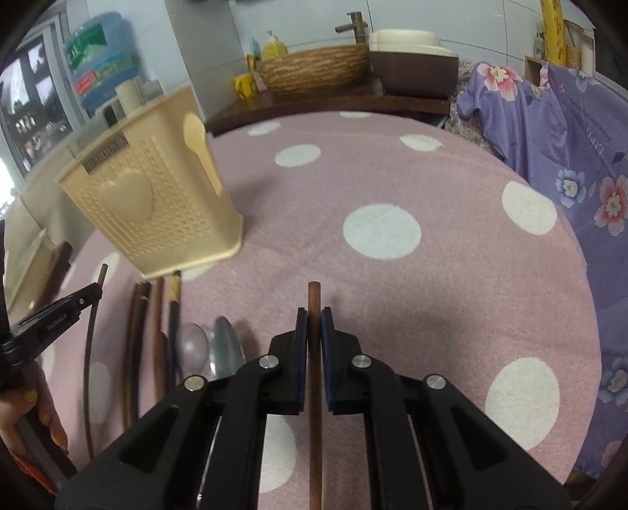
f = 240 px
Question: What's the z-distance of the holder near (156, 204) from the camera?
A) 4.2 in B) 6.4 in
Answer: B

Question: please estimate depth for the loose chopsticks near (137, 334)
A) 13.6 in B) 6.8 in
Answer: B

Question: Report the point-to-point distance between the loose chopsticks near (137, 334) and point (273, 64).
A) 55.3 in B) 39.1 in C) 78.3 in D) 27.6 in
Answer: D

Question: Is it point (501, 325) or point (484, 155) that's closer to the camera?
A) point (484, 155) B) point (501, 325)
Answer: B

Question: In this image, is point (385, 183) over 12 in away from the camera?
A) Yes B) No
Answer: B

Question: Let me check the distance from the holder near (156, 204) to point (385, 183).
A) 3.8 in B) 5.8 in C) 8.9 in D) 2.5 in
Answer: C

